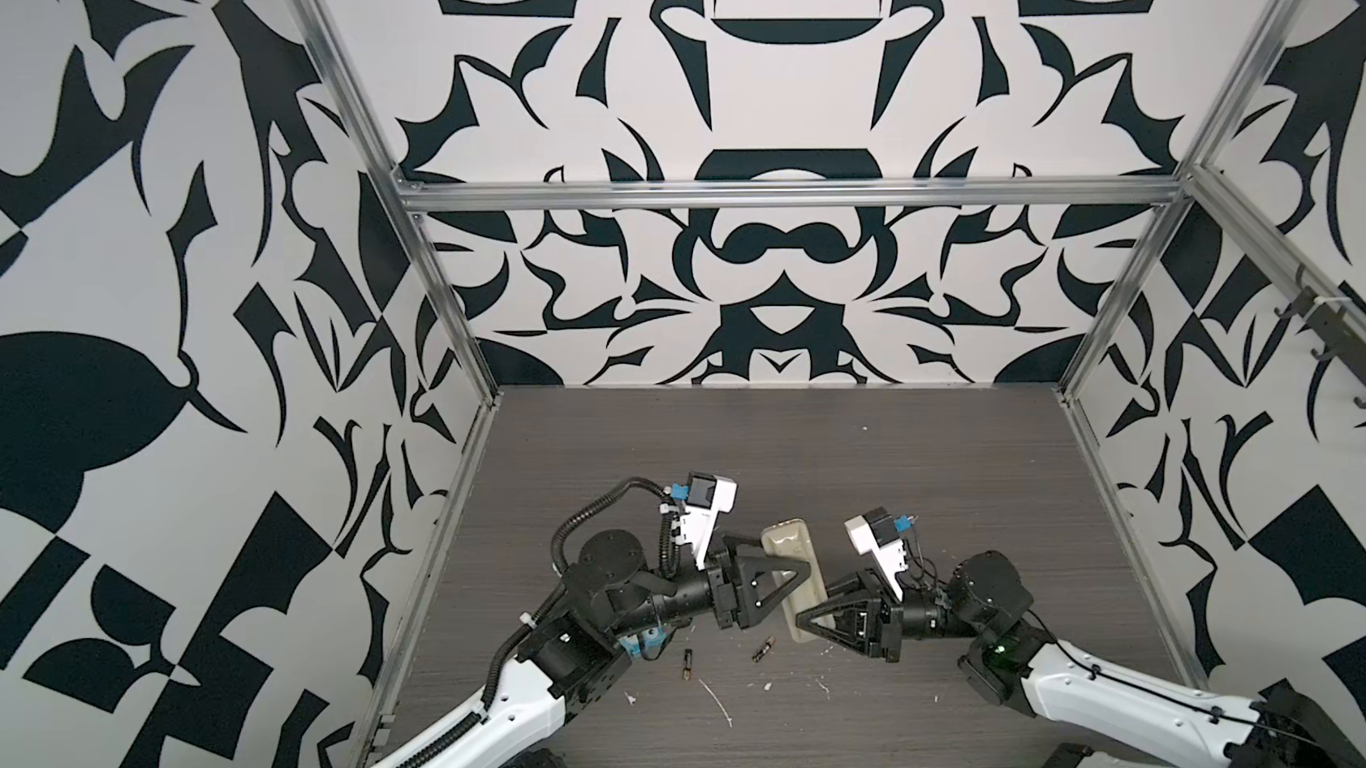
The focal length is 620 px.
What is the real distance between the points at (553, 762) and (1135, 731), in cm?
58.0
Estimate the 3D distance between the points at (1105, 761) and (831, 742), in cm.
32.7
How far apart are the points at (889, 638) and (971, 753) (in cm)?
32.4
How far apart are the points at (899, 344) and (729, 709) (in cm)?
74.3
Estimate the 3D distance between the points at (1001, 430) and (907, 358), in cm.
23.3
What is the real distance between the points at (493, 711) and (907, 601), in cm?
40.2
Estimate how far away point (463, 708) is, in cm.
49.7
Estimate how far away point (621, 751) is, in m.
0.817
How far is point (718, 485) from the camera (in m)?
0.605
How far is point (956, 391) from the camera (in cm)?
125.6
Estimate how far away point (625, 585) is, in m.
0.530
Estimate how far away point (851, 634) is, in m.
0.648
